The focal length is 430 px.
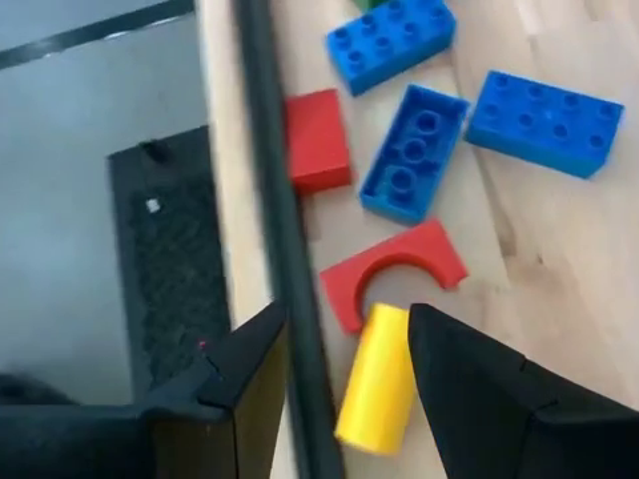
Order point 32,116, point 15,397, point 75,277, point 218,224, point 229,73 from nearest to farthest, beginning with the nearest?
point 229,73
point 218,224
point 15,397
point 75,277
point 32,116

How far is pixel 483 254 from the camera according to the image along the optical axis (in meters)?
0.216

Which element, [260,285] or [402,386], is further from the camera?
[260,285]

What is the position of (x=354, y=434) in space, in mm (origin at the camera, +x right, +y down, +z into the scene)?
(15, 82, 179)

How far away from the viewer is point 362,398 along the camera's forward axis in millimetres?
182

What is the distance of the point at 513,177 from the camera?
222mm

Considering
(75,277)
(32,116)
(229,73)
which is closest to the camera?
(229,73)

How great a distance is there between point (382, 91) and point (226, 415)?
8.78 inches

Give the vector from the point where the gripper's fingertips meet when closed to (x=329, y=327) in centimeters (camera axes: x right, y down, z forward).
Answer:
(-0.3, 2.4, 10.5)

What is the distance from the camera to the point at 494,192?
8.75 inches

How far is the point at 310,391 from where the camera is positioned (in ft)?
0.645

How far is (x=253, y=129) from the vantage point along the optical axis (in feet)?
0.765

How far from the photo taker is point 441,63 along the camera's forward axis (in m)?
0.243

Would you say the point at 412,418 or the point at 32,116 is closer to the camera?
the point at 412,418

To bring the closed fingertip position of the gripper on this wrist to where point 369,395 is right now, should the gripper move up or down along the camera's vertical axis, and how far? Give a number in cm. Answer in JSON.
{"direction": "down", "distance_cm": 4.6}

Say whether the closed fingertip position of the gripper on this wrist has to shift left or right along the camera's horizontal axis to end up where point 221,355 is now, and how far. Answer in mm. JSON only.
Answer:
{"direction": "left", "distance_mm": 24}

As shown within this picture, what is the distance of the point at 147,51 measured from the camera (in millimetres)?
1357

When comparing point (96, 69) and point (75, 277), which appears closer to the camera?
point (75, 277)

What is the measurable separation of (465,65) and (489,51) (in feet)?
0.051

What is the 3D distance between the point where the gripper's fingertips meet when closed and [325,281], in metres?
0.086

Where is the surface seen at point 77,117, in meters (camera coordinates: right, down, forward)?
(-0.766, -0.385, 1.341)

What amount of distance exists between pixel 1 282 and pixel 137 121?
630 mm

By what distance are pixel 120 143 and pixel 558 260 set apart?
1339 mm

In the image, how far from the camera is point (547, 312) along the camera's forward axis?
0.672 feet

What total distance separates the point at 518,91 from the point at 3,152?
1.615 meters

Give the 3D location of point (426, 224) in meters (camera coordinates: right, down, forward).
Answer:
(0.048, -0.007, 0.194)

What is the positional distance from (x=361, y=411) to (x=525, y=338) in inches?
3.40
